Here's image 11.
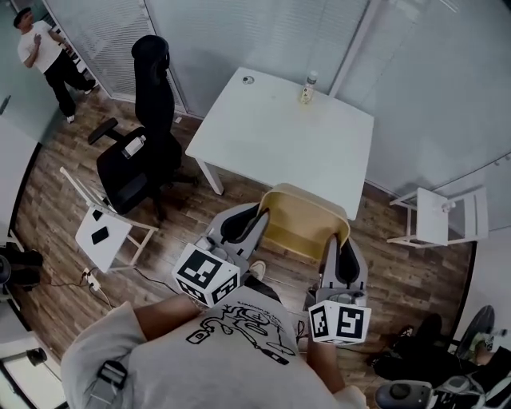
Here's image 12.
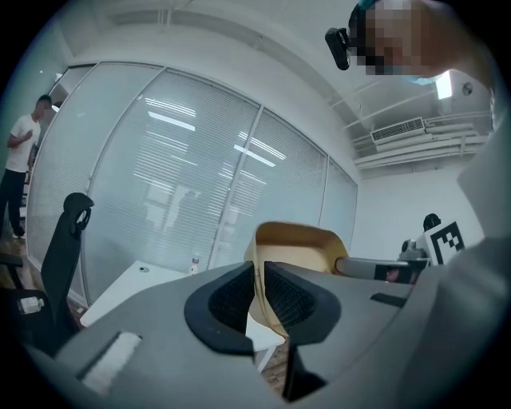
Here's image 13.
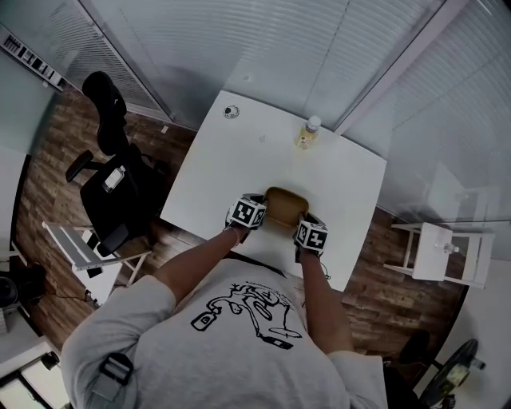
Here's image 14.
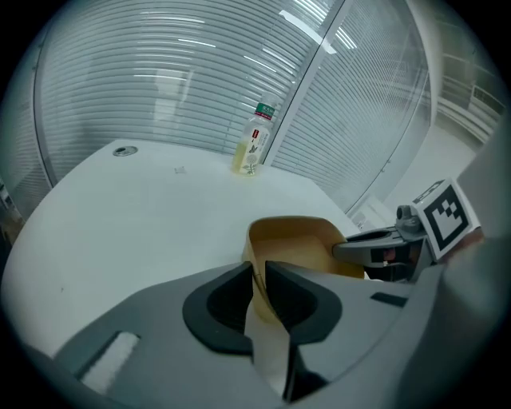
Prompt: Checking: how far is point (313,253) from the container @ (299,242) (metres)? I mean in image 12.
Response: About 0.030 m.

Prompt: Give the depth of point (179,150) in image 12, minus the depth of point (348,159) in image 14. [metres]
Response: 0.157 m.

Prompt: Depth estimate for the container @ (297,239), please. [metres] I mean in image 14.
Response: About 0.178 m.

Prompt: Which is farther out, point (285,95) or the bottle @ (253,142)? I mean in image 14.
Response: Point (285,95).

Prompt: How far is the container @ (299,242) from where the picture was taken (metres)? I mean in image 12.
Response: About 0.172 m.

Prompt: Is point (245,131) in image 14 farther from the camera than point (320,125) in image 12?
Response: No.

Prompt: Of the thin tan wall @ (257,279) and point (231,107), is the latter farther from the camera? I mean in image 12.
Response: Yes.

